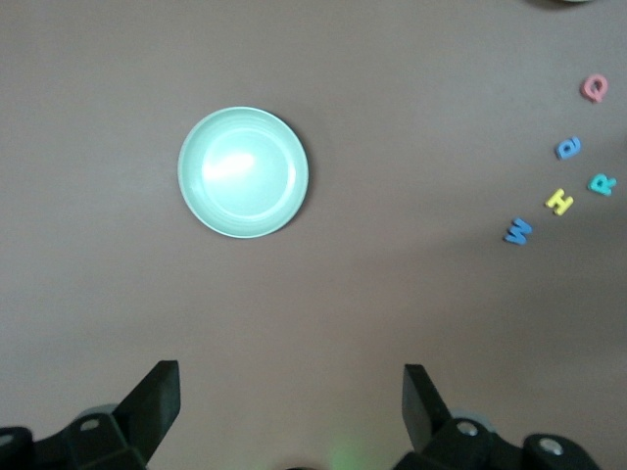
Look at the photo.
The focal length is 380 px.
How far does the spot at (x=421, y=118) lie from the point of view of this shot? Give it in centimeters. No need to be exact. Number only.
59
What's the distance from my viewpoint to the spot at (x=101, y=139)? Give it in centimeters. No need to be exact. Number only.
60
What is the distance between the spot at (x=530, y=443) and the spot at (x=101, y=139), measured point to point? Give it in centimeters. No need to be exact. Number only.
68
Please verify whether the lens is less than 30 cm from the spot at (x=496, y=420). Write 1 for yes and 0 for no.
0
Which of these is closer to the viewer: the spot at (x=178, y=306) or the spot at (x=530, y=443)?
spot at (x=530, y=443)
